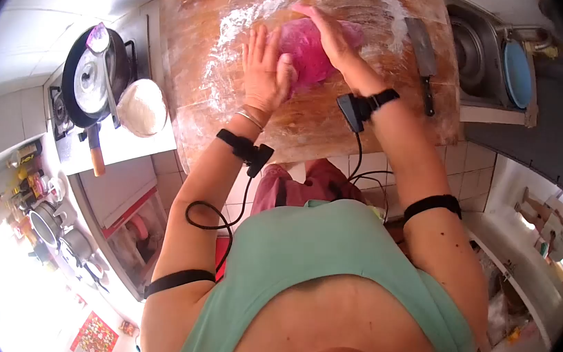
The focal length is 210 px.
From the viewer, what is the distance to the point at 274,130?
511mm

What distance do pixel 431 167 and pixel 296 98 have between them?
13.07 inches

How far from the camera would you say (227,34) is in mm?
422

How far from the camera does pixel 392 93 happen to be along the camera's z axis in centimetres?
30.6

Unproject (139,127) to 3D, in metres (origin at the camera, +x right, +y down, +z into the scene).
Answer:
(-0.399, -0.135, 0.485)

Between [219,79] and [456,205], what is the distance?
54.9 centimetres

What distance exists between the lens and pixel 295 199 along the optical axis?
0.50 metres

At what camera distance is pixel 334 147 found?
0.53m

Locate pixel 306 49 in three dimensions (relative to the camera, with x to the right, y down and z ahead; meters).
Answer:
(0.052, -0.256, 0.372)

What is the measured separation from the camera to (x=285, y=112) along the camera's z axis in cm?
49.2

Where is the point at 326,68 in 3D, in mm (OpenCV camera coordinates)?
(103, -244, 429)

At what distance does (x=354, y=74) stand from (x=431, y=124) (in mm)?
363

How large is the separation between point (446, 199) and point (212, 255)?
0.37 meters

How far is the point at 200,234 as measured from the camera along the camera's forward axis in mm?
305

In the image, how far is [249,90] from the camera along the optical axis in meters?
0.39

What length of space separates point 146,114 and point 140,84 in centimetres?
8.7

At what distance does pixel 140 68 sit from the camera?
481mm

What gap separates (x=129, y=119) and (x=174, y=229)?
40.3cm
